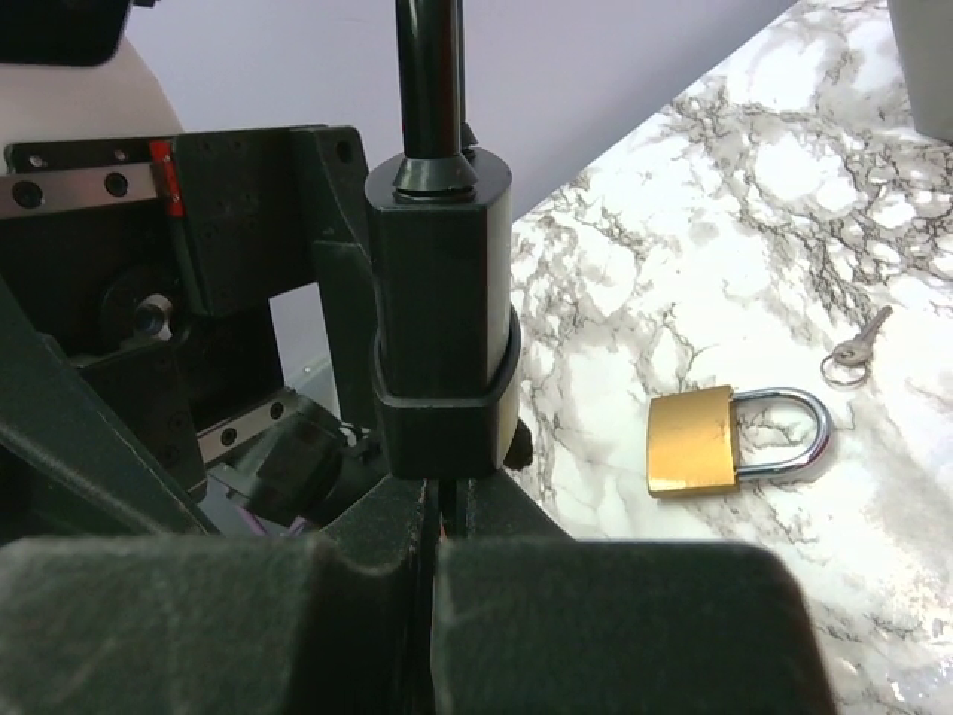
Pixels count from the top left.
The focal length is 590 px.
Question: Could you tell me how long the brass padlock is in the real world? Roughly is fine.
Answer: Somewhere around 10 centimeters.

